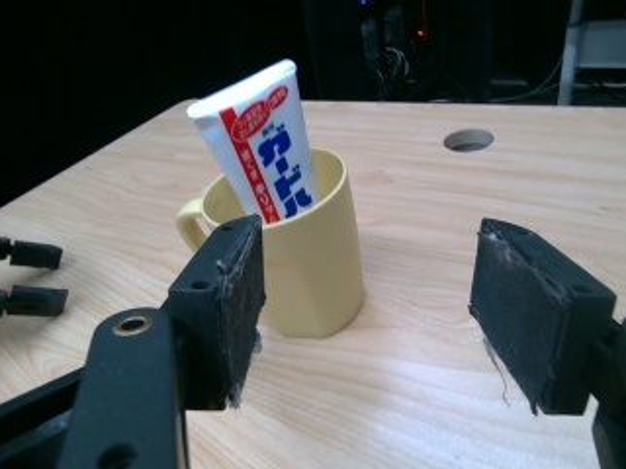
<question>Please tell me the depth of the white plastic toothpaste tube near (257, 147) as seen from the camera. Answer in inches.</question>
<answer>Close to 8.5 inches.</answer>
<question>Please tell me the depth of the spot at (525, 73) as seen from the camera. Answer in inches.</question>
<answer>Close to 74.4 inches.</answer>
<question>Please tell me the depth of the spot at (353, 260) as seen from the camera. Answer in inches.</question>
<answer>Close to 10.1 inches.</answer>
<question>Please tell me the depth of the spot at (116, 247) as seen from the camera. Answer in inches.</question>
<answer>Close to 17.3 inches.</answer>
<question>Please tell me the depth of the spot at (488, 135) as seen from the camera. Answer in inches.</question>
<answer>Close to 17.2 inches.</answer>
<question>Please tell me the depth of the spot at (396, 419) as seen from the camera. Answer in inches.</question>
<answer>Close to 8.8 inches.</answer>
